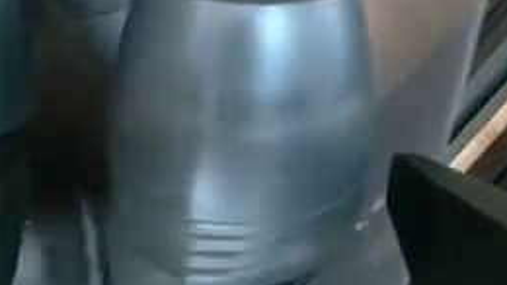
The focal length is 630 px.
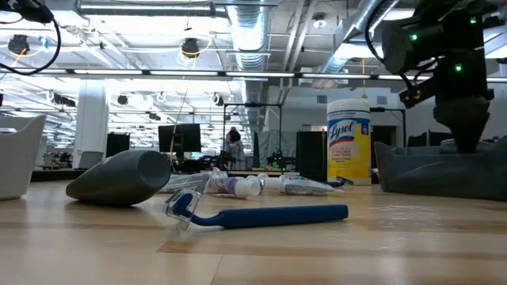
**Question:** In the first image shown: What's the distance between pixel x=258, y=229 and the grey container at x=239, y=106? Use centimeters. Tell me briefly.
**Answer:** I get 1.9cm.

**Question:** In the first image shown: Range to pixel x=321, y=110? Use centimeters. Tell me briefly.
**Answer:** About 9.1cm.

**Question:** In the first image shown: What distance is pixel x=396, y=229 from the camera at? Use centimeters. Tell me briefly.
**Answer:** The camera is 11.2cm from pixel x=396, y=229.

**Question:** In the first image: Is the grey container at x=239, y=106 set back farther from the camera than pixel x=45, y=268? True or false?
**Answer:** False

